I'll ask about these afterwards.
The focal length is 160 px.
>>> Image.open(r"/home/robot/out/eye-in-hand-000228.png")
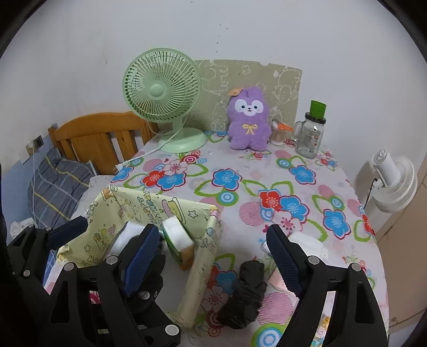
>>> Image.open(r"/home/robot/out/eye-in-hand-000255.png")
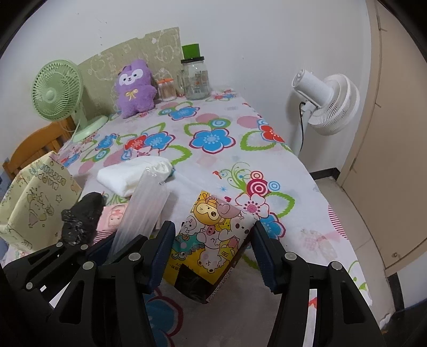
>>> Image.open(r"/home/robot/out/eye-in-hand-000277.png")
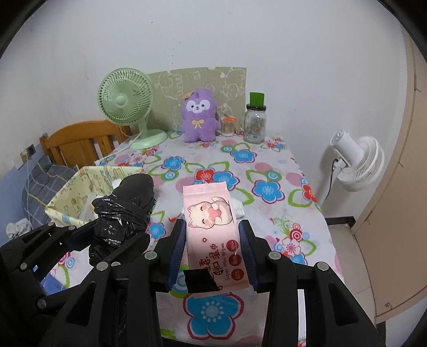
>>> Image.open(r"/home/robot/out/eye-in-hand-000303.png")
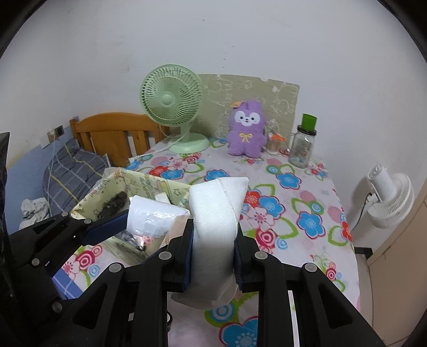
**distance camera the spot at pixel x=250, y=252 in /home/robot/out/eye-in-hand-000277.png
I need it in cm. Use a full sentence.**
The distance from the camera to the spot at pixel x=250, y=252 in /home/robot/out/eye-in-hand-000277.png is 8.3 cm.

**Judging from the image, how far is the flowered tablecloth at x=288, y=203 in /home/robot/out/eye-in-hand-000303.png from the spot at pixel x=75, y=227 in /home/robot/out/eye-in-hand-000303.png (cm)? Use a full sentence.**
The segment joining the flowered tablecloth at x=288, y=203 in /home/robot/out/eye-in-hand-000303.png and the spot at pixel x=75, y=227 in /home/robot/out/eye-in-hand-000303.png has a length of 42.7 cm.

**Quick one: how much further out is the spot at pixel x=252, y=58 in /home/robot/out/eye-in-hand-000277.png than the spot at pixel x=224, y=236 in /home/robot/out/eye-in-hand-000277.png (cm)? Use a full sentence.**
The depth of the spot at pixel x=252, y=58 in /home/robot/out/eye-in-hand-000277.png minus the depth of the spot at pixel x=224, y=236 in /home/robot/out/eye-in-hand-000277.png comes out to 38.7 cm.

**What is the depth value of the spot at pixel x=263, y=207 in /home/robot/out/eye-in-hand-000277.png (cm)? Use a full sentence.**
Judging by eye, the spot at pixel x=263, y=207 in /home/robot/out/eye-in-hand-000277.png is 33.9 cm from the camera.

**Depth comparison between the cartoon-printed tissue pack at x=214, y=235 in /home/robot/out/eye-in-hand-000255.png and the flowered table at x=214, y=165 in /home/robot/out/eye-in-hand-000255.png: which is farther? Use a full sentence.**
From the camera's viewpoint, the farther of the cartoon-printed tissue pack at x=214, y=235 in /home/robot/out/eye-in-hand-000255.png and the flowered table at x=214, y=165 in /home/robot/out/eye-in-hand-000255.png is the flowered table.

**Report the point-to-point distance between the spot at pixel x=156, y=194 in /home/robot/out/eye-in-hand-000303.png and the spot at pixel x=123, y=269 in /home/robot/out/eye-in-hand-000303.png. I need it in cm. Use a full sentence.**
Taking depth into account, the spot at pixel x=156, y=194 in /home/robot/out/eye-in-hand-000303.png and the spot at pixel x=123, y=269 in /home/robot/out/eye-in-hand-000303.png are 26.9 cm apart.

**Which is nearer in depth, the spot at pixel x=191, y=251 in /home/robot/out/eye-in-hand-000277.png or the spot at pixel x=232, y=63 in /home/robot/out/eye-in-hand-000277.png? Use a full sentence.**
Comparing the spot at pixel x=191, y=251 in /home/robot/out/eye-in-hand-000277.png with the spot at pixel x=232, y=63 in /home/robot/out/eye-in-hand-000277.png, the nearer to the camera is the spot at pixel x=191, y=251 in /home/robot/out/eye-in-hand-000277.png.

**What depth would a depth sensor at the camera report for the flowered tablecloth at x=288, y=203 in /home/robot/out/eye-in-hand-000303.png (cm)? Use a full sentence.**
Looking through the camera, the flowered tablecloth at x=288, y=203 in /home/robot/out/eye-in-hand-000303.png is about 39.1 cm away.

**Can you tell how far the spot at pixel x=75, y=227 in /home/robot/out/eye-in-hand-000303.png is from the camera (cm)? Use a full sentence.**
The picture puts the spot at pixel x=75, y=227 in /home/robot/out/eye-in-hand-000303.png at a depth of 9.5 cm.

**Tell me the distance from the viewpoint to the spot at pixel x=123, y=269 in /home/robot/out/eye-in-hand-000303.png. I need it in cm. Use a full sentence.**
The estimated depth of the spot at pixel x=123, y=269 in /home/robot/out/eye-in-hand-000303.png from the camera is 6.4 cm.

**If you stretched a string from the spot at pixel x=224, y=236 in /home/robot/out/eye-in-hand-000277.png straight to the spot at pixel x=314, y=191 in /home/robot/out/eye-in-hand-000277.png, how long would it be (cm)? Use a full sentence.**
The spot at pixel x=224, y=236 in /home/robot/out/eye-in-hand-000277.png and the spot at pixel x=314, y=191 in /home/robot/out/eye-in-hand-000277.png are 98.1 cm apart.

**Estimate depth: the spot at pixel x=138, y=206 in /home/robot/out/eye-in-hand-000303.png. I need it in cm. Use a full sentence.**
Along the camera's viewing axis, the spot at pixel x=138, y=206 in /home/robot/out/eye-in-hand-000303.png is 13.8 cm out.

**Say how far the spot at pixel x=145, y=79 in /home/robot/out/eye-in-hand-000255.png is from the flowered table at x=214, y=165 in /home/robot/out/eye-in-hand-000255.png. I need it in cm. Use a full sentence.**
The distance separating the spot at pixel x=145, y=79 in /home/robot/out/eye-in-hand-000255.png and the flowered table at x=214, y=165 in /home/robot/out/eye-in-hand-000255.png is roughly 43.6 cm.

